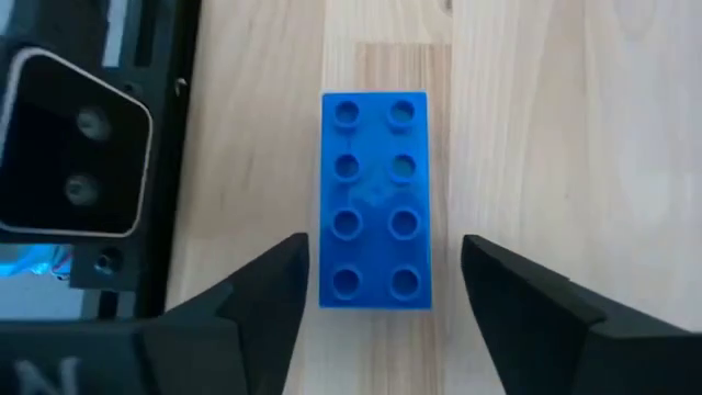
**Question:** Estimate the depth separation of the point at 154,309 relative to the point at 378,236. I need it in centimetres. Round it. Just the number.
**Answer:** 2

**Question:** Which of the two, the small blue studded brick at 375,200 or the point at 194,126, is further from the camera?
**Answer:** point at 194,126

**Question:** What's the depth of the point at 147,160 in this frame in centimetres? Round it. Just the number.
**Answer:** 11

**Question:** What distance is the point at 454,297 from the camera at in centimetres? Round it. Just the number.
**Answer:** 11

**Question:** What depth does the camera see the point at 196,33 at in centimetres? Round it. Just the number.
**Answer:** 13

